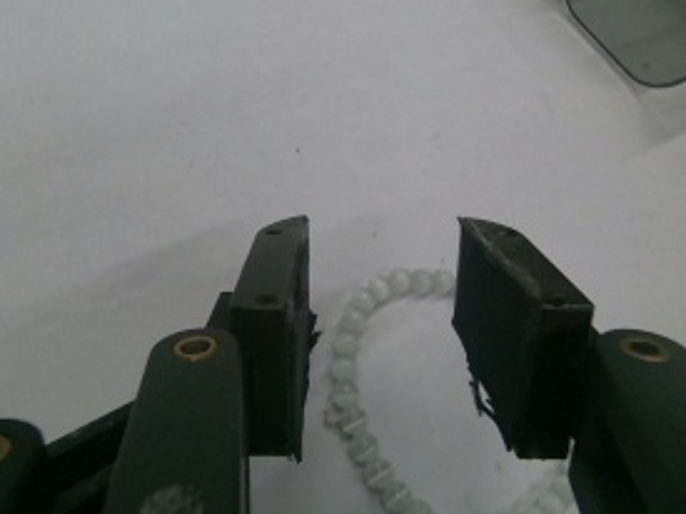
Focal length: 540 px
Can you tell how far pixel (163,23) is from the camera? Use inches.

Pixel (163,23) appears at a camera distance of 6.2 inches.

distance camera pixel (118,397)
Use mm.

From the lens, pixel (118,397) is about 108 millimeters away.

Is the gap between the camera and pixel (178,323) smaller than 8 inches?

yes

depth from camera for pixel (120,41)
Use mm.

The distance between the lens and pixel (120,41) is 149 millimeters.

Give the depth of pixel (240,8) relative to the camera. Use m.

Pixel (240,8) sits 0.168 meters from the camera.

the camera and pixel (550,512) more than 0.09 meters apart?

yes

